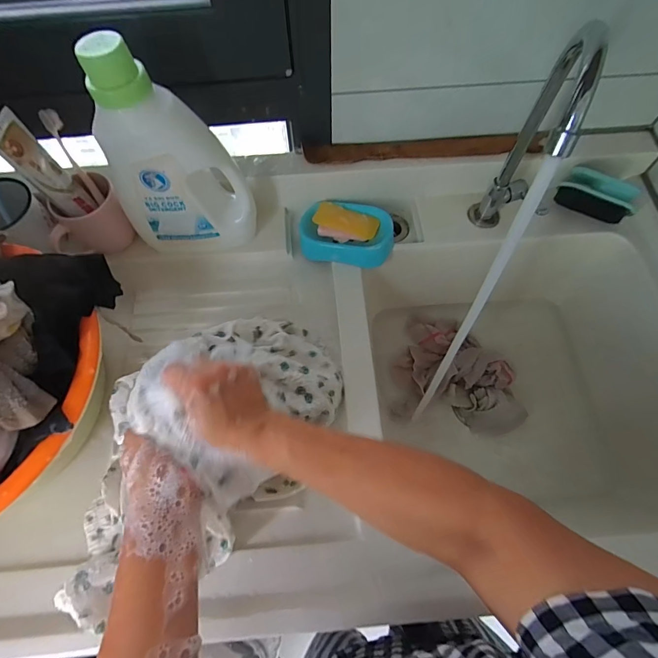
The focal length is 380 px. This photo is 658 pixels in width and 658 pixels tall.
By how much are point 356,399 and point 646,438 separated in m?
0.450

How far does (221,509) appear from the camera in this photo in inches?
14.37

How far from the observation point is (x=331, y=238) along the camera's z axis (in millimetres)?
585

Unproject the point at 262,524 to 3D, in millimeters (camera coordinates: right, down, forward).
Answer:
(-78, 231, 443)

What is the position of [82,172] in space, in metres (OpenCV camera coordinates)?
(-0.342, -0.217, 0.520)

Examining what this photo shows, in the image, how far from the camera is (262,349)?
465 millimetres

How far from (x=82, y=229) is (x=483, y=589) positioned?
61.0 cm

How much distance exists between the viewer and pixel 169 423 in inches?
13.26

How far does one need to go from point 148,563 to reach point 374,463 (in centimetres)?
19.3

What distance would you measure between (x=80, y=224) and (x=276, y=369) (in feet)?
1.133

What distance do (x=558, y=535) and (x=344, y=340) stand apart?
333 millimetres

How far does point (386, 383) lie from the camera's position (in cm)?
68.5

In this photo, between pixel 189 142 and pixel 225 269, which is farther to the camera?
pixel 225 269

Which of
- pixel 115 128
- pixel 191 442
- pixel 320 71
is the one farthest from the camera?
pixel 320 71

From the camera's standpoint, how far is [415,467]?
0.300 m

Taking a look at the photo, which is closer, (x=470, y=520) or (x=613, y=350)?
(x=470, y=520)

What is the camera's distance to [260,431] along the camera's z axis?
34.3 cm

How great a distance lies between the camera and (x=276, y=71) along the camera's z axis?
47.4 centimetres

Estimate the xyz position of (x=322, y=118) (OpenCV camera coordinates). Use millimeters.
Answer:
(-9, -300, 536)

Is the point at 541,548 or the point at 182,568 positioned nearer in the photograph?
the point at 541,548

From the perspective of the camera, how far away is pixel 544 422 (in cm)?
69.7

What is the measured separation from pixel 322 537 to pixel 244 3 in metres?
0.601

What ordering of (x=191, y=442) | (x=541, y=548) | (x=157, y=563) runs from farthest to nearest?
(x=191, y=442) > (x=157, y=563) > (x=541, y=548)
